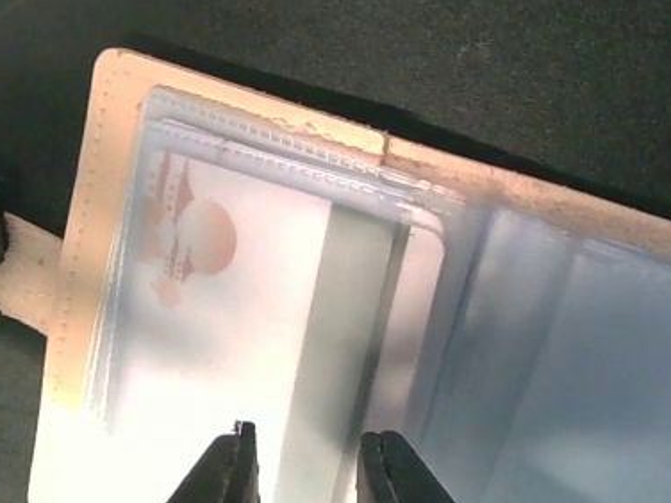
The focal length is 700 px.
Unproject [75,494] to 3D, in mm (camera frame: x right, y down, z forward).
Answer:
(-54, 51, 144)

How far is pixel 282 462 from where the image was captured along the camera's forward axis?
118mm

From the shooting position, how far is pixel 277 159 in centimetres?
11.1

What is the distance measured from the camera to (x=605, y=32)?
0.309ft

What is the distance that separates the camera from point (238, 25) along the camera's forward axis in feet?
0.382

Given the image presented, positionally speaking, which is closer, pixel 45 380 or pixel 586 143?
pixel 586 143

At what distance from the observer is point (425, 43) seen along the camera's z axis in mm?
104

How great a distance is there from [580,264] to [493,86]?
28mm

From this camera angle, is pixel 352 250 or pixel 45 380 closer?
pixel 352 250

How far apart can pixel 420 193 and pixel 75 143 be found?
0.073 metres

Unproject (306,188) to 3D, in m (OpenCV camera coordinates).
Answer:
(-0.005, -0.010, 0.110)

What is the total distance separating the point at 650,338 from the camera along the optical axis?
93mm

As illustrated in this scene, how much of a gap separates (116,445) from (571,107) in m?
0.102

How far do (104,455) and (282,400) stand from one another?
4.6 centimetres

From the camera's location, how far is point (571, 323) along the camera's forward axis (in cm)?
9.6

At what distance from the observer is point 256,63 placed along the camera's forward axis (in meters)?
0.116

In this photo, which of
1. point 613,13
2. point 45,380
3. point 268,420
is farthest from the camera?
point 45,380

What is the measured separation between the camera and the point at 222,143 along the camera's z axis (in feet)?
0.376

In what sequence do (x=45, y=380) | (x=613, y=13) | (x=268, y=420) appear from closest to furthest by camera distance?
(x=613, y=13) < (x=268, y=420) < (x=45, y=380)

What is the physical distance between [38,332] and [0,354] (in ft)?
0.047

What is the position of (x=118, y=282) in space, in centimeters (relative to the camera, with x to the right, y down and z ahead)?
(-4.1, 0.6, 12.9)

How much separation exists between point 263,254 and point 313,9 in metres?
0.040

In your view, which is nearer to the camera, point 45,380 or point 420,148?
point 420,148
